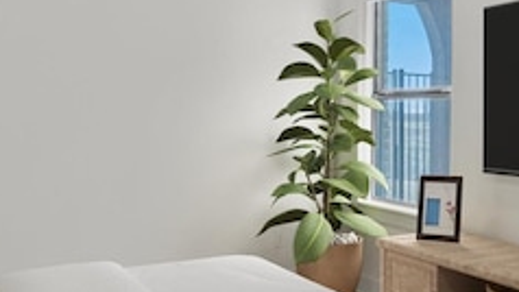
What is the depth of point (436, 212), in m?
3.21
